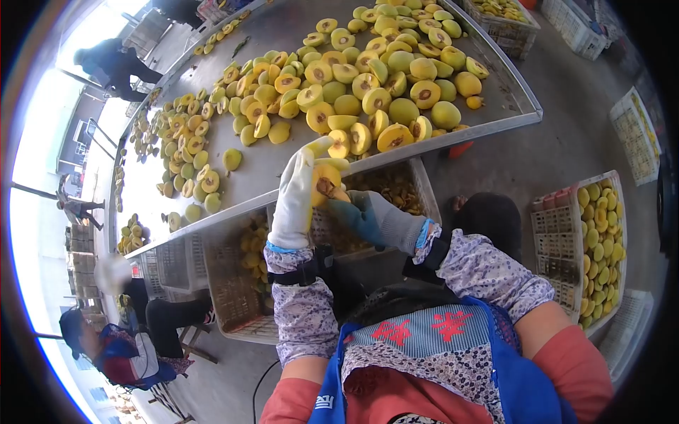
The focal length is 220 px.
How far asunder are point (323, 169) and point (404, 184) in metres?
0.43

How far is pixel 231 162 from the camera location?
494mm

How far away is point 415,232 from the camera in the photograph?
0.912 feet

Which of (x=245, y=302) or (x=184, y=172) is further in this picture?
(x=245, y=302)

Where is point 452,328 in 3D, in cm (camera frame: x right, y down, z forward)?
(12.9, 14.6, 20.1)

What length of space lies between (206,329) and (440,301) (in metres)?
1.30

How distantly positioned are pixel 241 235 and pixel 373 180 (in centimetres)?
57.7

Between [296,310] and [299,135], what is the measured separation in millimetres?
358

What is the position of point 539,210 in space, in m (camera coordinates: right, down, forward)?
(0.660, 0.023, 0.507)

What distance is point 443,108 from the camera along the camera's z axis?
35.5 cm

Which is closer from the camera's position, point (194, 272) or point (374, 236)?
point (374, 236)

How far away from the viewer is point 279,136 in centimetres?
46.3

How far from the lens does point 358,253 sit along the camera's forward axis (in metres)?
0.51

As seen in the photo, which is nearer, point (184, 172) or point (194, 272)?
point (184, 172)

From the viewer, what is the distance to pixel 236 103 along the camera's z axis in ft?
1.62

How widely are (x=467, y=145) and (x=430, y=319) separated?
62.8cm

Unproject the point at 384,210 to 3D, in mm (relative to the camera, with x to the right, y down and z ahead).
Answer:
(56, 10, 294)

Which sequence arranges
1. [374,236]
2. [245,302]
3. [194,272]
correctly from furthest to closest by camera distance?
[245,302] → [194,272] → [374,236]

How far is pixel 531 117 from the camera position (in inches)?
10.50

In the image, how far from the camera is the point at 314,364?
0.23 metres

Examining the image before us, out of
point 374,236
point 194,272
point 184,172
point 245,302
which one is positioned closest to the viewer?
point 374,236

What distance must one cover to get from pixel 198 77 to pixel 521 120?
3.713ft

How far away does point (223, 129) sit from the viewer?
0.55m
